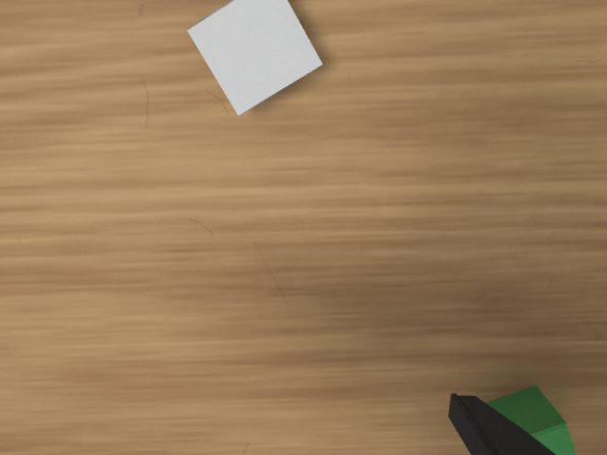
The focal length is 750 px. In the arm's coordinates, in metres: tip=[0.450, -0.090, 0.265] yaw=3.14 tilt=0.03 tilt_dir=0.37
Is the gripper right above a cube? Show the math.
Cube: at (254, 49)
Where the gripper would land: (208, 152)
Error right in the image ≈ 0.019 m
Error up in the image ≈ 0.050 m
Image right, in the arm's axes = (cos(yaw), sin(yaw)) = (cos(3.14), sin(3.14)) = (-1.000, 0.002)
Image up, in the arm's axes = (-sin(yaw), cos(yaw)) = (-0.002, -1.000)
Move = error right × image right + error up × image up = 0.019 × (-1.000, 0.002) + 0.050 × (-0.002, -1.000) = (-0.019, -0.050) m
Goal = tip + move = (0.450, -0.090) + (-0.019, -0.050) = (0.431, -0.140) m
Length of the move = √((-0.019)² + (-0.050)²) = 0.053 m
Lined up (within 0.02 m)? 0.053 ≥ 0.02, so no
